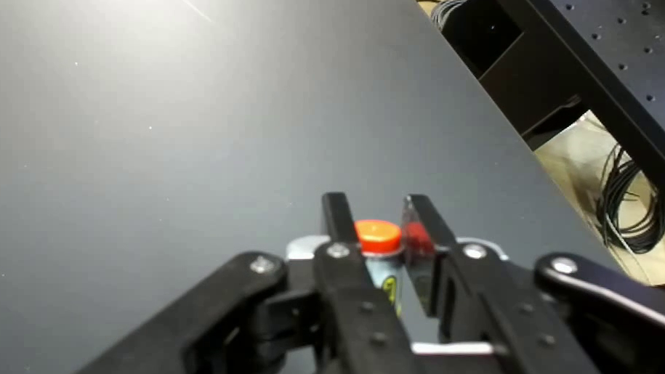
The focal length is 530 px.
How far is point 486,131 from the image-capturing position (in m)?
0.402

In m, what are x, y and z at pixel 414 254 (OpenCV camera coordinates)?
(0.024, 0.020, 0.159)

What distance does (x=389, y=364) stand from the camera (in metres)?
0.085

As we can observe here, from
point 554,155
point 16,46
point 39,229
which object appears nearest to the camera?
point 39,229

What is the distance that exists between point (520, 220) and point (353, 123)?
133 millimetres

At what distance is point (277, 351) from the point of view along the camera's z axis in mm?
123

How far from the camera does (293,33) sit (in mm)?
397

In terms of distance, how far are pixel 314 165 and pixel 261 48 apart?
0.098 metres

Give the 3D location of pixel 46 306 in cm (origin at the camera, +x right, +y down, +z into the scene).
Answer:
(-17.0, 7.1, 30.6)

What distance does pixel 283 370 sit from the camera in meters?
0.321

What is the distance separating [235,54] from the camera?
0.383 meters

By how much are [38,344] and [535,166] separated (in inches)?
13.73

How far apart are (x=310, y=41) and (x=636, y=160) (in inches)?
10.73

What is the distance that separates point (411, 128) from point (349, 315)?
1.002 ft

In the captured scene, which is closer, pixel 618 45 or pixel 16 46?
pixel 16 46

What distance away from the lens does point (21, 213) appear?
31.9 centimetres

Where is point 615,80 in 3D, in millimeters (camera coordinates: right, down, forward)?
(213, -81, 423)

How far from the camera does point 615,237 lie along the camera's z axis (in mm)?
1310

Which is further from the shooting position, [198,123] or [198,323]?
[198,123]

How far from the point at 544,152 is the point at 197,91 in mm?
1164

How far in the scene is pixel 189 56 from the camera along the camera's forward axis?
0.375 m

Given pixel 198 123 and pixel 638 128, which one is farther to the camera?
pixel 638 128

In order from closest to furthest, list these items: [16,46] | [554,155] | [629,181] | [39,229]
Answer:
[39,229] < [16,46] < [629,181] < [554,155]
